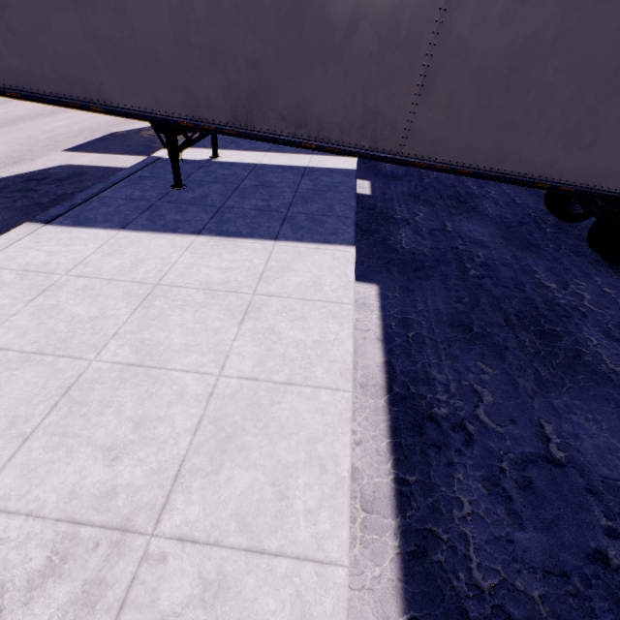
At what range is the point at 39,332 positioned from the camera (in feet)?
10.6

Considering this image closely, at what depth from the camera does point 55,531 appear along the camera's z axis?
1.96 m

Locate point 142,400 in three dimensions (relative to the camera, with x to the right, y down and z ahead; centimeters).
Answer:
(-145, 78, 268)

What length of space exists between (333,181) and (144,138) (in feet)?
25.0

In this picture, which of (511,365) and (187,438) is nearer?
(187,438)

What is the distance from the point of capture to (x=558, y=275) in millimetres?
5816

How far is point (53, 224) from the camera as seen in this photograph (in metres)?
5.06

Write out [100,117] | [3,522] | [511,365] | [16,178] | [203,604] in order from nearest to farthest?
[203,604]
[3,522]
[511,365]
[16,178]
[100,117]

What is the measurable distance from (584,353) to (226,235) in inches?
215

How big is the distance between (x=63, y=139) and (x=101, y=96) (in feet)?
22.0

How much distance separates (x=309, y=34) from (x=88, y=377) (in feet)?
17.5

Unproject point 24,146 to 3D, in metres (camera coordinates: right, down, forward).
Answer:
(-8.53, -4.88, 9.27)

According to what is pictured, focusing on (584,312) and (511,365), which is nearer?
(511,365)

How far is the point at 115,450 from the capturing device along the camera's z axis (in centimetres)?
235

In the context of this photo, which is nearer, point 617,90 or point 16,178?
point 617,90

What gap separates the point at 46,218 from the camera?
5.16 m

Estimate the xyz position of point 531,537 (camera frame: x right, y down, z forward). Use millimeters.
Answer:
(1812, 1859, 2537)

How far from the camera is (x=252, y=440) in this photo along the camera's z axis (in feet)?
8.04

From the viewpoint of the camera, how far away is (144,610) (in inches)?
67.1

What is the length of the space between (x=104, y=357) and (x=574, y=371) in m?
5.51

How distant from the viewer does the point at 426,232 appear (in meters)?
6.66

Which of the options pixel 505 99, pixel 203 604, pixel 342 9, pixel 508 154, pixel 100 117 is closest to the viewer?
pixel 203 604

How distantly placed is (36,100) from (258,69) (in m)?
4.10
